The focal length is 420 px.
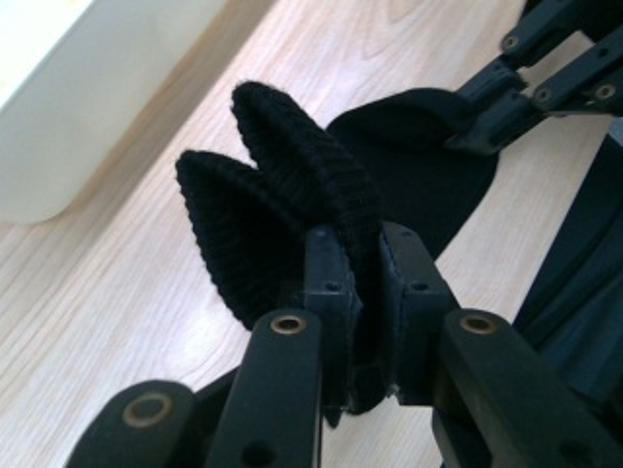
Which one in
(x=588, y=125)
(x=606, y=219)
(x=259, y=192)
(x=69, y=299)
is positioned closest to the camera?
(x=259, y=192)

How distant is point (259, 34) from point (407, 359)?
215 millimetres

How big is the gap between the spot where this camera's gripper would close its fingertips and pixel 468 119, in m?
0.11

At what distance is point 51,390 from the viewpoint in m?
0.20

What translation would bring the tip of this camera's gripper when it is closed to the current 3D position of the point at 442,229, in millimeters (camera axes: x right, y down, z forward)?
(56, -10, 99)

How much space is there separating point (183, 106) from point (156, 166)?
0.120 feet

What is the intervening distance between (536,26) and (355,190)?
13.9 cm

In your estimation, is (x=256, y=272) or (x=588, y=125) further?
(x=588, y=125)

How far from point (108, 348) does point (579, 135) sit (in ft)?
0.88

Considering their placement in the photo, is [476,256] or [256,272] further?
[476,256]

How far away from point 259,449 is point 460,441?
0.116 feet

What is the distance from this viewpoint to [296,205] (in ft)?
0.41

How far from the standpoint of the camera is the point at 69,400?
19.8 cm

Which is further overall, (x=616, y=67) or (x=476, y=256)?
(x=476, y=256)

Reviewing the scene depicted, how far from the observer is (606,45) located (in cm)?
15.5

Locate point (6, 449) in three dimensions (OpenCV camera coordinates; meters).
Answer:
(-0.140, 0.099, 0.194)

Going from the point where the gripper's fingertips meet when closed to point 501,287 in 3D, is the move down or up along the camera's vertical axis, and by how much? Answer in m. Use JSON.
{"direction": "down", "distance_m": 0.019}

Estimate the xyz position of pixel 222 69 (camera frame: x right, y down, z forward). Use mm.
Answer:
(-49, -91, 234)

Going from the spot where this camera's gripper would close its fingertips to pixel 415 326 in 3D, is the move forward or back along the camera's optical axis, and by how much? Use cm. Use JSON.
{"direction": "back", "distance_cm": 3.6}

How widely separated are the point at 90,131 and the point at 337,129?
11.7cm

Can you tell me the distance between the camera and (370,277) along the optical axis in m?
0.10

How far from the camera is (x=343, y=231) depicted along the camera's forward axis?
0.324 feet

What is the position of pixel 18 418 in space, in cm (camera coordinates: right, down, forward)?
(-13.6, 8.6, 19.6)

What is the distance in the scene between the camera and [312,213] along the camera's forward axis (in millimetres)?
121

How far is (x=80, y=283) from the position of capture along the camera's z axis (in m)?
0.21

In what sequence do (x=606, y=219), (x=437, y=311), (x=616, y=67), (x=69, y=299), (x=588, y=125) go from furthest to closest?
1. (x=606, y=219)
2. (x=588, y=125)
3. (x=69, y=299)
4. (x=616, y=67)
5. (x=437, y=311)

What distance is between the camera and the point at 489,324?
2.81 inches
